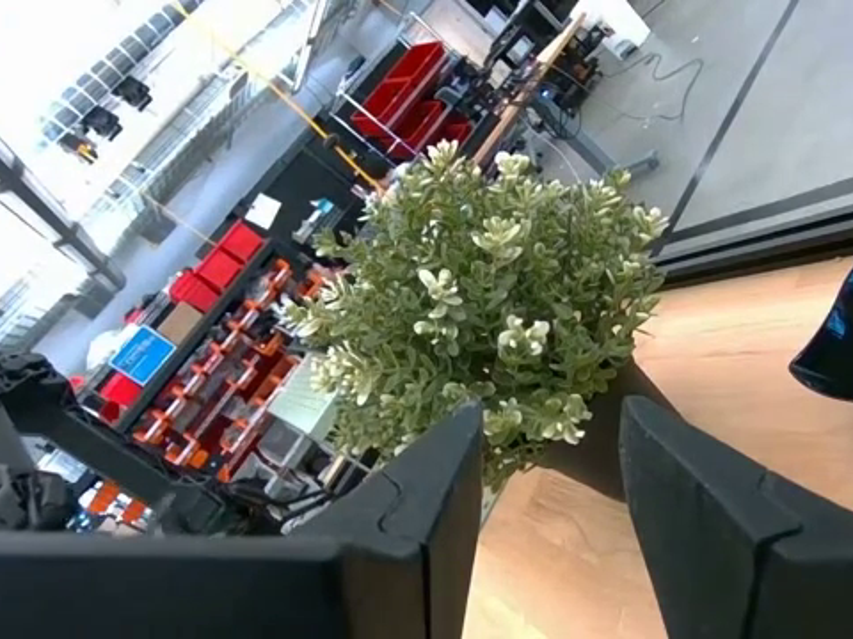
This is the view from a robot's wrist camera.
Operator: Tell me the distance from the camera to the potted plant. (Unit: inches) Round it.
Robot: From where the picture was taken, the potted plant is about 10 in away.
